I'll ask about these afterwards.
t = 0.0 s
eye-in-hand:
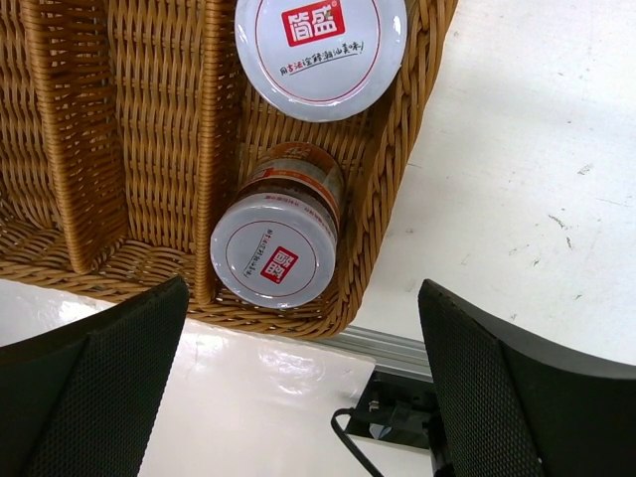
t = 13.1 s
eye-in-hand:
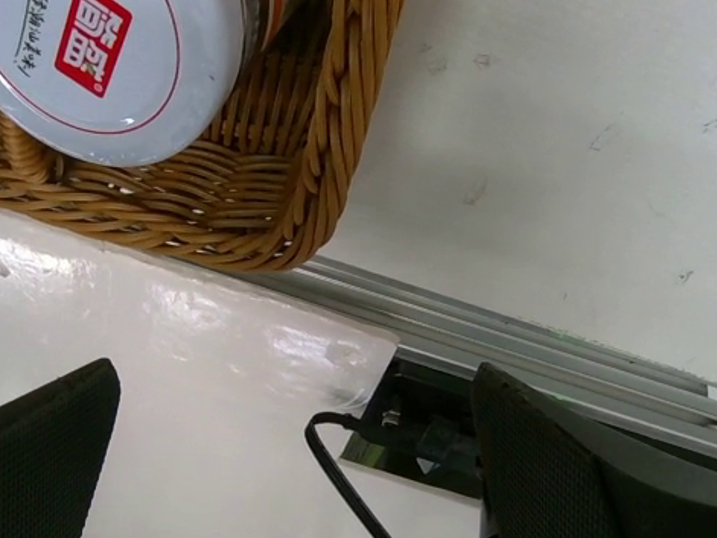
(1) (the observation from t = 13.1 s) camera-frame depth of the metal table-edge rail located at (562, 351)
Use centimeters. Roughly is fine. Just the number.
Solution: 29
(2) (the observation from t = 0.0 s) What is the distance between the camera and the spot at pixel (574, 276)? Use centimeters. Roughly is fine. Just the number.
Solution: 30
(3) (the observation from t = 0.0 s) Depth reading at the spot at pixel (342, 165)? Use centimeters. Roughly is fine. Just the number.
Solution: 26
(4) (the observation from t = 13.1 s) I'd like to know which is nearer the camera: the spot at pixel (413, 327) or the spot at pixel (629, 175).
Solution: spot at pixel (629, 175)
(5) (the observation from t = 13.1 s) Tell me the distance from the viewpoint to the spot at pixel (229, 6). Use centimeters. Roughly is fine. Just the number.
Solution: 11
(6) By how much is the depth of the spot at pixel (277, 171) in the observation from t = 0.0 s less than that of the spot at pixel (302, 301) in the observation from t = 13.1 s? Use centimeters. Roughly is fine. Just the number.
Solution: 9
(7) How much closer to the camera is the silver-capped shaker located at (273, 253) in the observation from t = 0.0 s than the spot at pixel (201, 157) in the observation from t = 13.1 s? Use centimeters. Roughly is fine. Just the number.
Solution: 4
